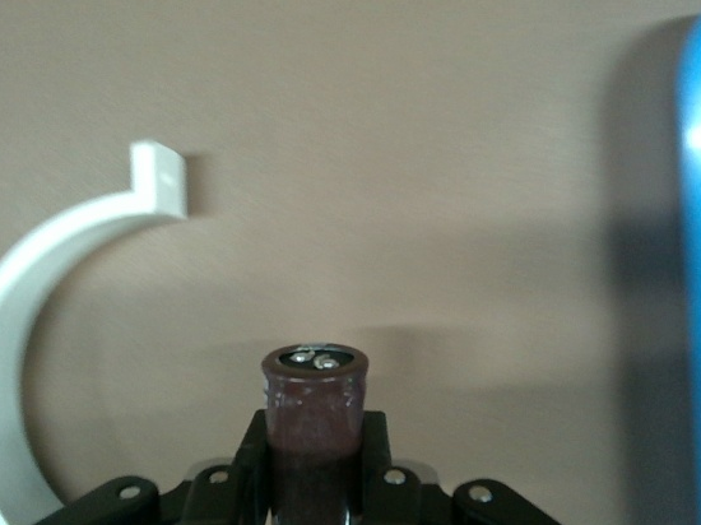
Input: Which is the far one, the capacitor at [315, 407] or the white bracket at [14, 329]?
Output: The white bracket lies farther out.
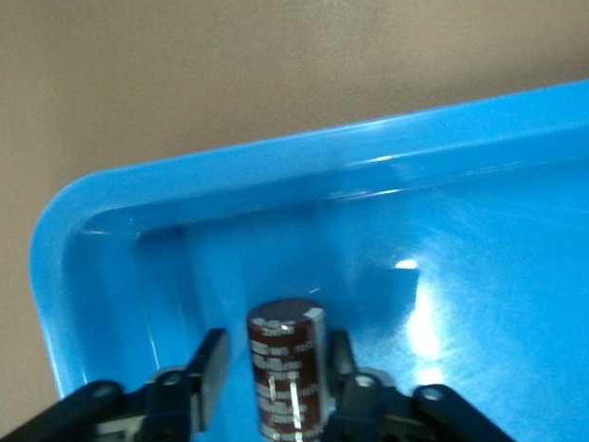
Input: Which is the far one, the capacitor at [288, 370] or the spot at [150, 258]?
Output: The spot at [150, 258] lies farther out.
